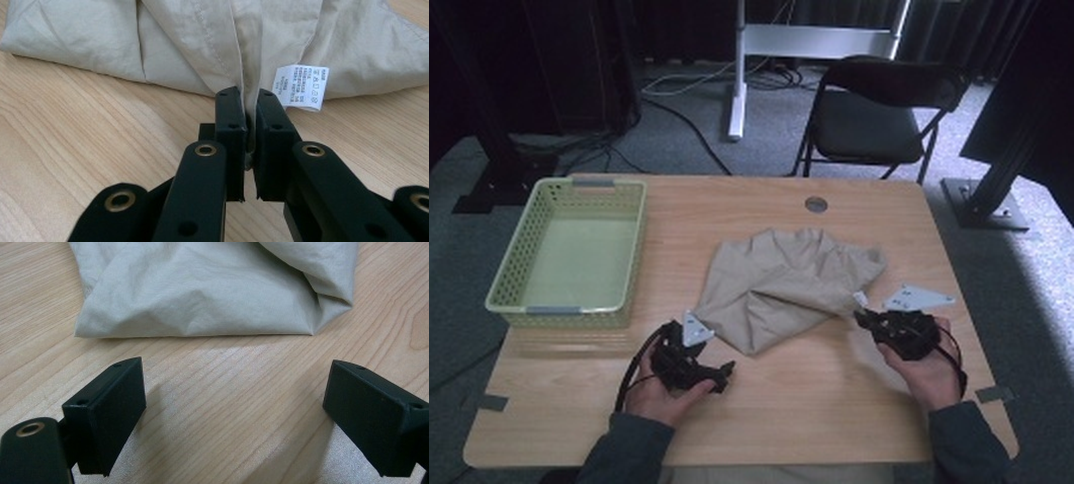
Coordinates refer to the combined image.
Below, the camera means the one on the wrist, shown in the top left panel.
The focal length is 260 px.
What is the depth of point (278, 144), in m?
0.079
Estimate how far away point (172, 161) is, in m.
0.152
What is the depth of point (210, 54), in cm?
12.7
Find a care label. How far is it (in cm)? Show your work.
Position in the image: (300, 86)
Endpoints: (297, 107), (302, 65)
Apparent size = √((302 − 297)² + (107 − 65)²) = 42 px
Actual size ≈ 2.4 cm
Distance from the camera = focal length × actual size ÷ apparent size = 260 × 2.4 ÷ 42 = 14.9 cm
